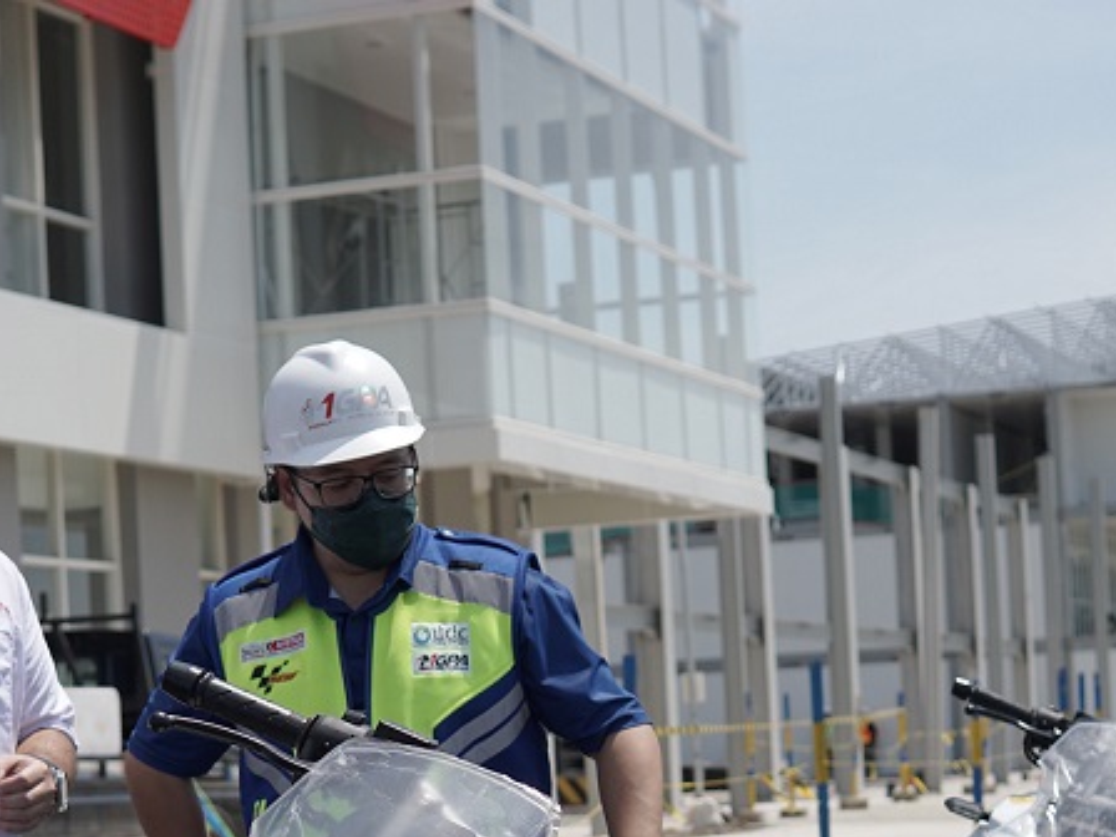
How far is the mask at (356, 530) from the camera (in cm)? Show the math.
Endpoints: (309, 524), (416, 524)
Actual size ≈ 13.1 cm
Size in the image = 416 - 309 = 107 px
Focal length ≈ 3010 px
Depth = focal length · actual size / size in the image = 3010 · 13.1 / 107 = 368.5 cm
